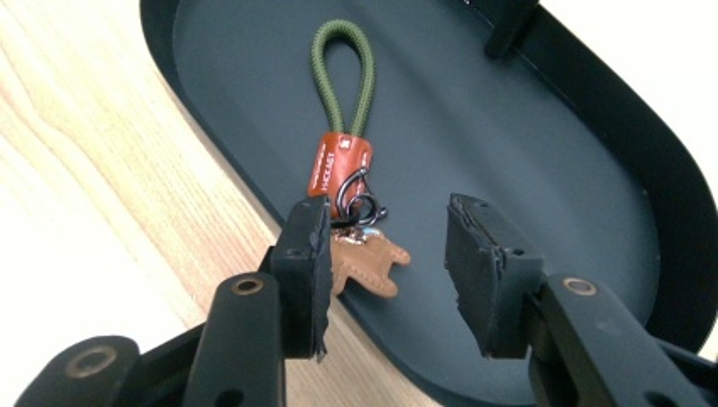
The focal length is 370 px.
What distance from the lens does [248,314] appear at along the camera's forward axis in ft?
0.20

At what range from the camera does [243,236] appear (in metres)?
0.18

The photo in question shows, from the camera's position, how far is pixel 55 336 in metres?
0.17

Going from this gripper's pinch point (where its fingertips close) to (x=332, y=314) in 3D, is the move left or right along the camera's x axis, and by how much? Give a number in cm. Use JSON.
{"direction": "left", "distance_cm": 2.1}

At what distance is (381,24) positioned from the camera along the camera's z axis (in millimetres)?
199

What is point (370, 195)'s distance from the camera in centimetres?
17.3

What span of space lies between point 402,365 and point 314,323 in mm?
82

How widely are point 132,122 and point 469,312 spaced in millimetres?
186

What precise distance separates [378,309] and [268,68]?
0.441ft

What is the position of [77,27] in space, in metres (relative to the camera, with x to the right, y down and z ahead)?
(-0.153, -0.095, 0.199)

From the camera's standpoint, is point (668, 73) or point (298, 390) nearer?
point (298, 390)

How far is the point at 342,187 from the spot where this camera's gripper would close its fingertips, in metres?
0.06

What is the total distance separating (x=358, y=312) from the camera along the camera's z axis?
0.16 meters

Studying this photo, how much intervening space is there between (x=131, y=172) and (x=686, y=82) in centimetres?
29.2

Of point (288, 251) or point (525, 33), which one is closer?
point (288, 251)

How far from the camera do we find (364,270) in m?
0.13

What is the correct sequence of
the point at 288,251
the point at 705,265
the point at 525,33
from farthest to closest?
the point at 525,33 > the point at 705,265 > the point at 288,251

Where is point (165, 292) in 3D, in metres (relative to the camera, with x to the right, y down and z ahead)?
(-0.090, 0.042, 0.170)

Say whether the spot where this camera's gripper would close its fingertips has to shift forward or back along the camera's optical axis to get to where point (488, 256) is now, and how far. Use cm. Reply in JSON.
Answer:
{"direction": "back", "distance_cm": 3.6}

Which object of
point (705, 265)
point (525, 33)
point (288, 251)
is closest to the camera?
point (288, 251)

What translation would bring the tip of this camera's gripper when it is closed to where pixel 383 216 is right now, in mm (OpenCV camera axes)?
(3, 0, 63)

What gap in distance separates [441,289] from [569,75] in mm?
120

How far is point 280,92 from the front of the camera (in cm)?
19.1

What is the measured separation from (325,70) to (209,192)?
0.09m

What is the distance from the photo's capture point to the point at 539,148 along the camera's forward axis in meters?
0.18

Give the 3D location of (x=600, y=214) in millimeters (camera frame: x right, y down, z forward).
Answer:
(116, 6, 176)
